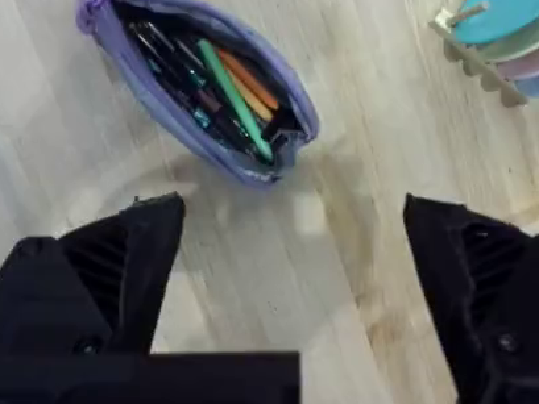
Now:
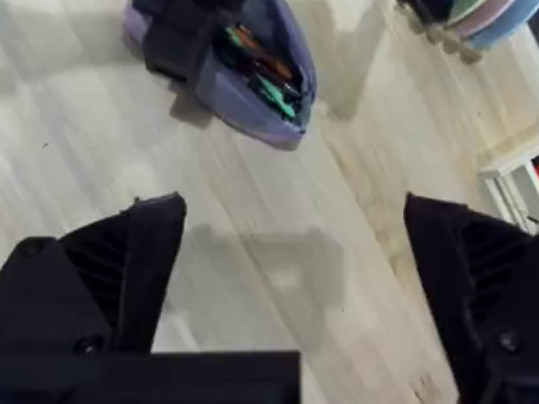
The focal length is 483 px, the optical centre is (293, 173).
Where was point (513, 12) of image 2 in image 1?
out of view
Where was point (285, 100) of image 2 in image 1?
[262, 136]
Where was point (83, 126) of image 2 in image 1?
[16, 130]
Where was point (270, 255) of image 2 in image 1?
[226, 310]
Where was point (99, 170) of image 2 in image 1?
[30, 186]
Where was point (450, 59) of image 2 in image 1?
[486, 98]
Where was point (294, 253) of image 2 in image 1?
[255, 310]
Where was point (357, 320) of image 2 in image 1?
[319, 394]
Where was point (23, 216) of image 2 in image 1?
out of view
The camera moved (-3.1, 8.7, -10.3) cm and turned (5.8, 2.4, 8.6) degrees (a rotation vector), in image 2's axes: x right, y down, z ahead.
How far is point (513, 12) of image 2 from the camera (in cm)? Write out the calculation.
In image 1: out of view, so can't triangulate
Depth by eye: about 48.9 cm
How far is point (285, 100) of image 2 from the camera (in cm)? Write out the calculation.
In image 1: (262, 136)
Lens distortion: small
Without the rotation = (262, 136) rotated by (-5.8, -2.4, -8.6) degrees = (240, 191)
Parallax in y = 191 - 100 = 91 px
Pixels from centre = 191 - 173 = 18 px
Depth = (focal length * move down - pixels from centre * move ahead) / parallax = (483 * 8.7 - 18 * (-10.3)) / 91 = (4202.1 - (-185.4)) / 91 = 4387.5 / 91 = 48.2 cm
